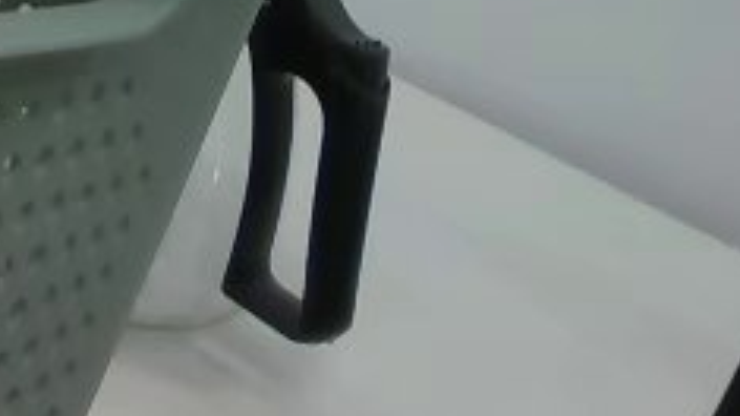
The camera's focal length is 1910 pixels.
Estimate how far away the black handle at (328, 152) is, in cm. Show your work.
Physical span ~ 3.8 cm
Opposite edges: (254, 145), (376, 158)
Apparent span = sqrt((376 - 254)**2 + (158 - 145)**2) = 123 px
Depth = focal length * physical span / apparent span = 1910 * 3.8 / 123 = 59.0 cm
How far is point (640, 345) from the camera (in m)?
0.724
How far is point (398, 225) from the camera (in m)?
0.756
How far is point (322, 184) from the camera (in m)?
0.561
